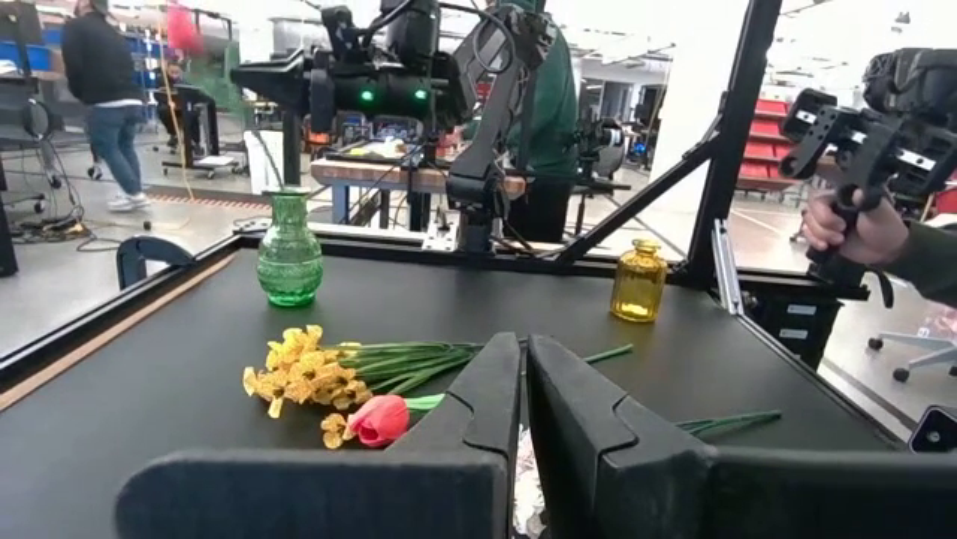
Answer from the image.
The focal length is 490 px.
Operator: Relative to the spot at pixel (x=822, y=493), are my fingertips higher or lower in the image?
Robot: Higher.
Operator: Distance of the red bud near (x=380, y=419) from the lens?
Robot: 34.7 cm.
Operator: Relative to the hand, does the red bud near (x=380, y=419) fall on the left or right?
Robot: Left.
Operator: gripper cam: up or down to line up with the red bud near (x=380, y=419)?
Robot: Down.
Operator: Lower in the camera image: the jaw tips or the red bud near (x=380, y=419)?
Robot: The red bud near (x=380, y=419).
